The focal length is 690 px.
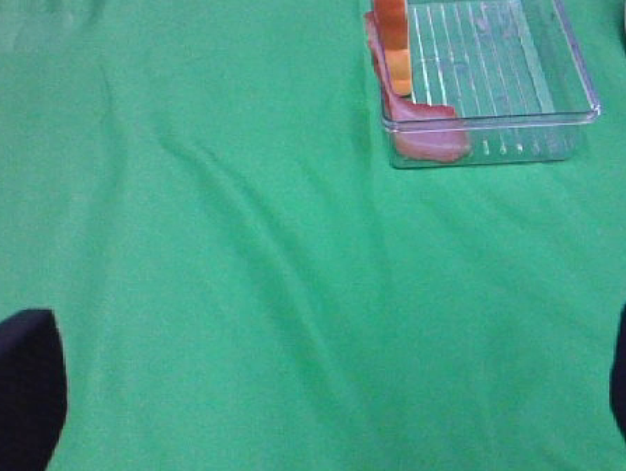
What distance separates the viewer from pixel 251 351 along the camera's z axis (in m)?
0.390

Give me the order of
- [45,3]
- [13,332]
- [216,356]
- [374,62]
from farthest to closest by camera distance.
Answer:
[45,3] → [374,62] → [216,356] → [13,332]

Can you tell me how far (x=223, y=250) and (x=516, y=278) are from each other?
6.89 inches

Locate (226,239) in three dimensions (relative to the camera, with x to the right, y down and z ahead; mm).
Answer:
(-54, 2, 431)

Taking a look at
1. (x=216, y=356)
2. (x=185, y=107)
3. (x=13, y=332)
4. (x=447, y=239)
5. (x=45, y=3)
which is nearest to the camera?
(x=13, y=332)

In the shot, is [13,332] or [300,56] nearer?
[13,332]

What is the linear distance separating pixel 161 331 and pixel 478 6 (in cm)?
35.1

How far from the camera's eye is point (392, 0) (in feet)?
1.375

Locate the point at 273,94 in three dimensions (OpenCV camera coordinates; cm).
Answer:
(-2.9, -10.3, 49.9)

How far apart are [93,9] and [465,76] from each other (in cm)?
31.0

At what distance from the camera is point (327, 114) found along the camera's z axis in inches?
19.07

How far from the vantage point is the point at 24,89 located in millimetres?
517

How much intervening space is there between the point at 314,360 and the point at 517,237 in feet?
0.473

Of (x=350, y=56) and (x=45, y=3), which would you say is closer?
(x=350, y=56)

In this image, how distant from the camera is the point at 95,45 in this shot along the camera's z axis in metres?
0.540

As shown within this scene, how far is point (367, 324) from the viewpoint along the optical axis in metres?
0.393

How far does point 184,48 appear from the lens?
1.746 ft

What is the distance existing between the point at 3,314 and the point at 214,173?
0.489 feet

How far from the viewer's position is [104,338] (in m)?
0.400

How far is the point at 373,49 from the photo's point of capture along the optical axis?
0.458m

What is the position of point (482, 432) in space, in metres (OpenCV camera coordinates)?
(0.085, 0.098, 0.357)

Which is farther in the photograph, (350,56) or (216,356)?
(350,56)

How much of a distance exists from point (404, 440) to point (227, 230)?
0.537 feet
